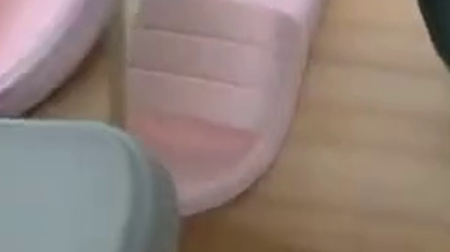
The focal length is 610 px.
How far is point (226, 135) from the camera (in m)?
0.363
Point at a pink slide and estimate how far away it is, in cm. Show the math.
Pixel: (221, 32)
Opposite edges: (140, 8), (307, 57)
Size in pixels = √((307 - 140)² + (57 - 8)²) = 174 px
True size ≈ 11.4 cm
Depth = focal length · true size / size in pixels = 610 · 11.4 / 174 = 40.0 cm
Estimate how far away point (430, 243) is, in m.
0.328
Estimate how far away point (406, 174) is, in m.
0.346
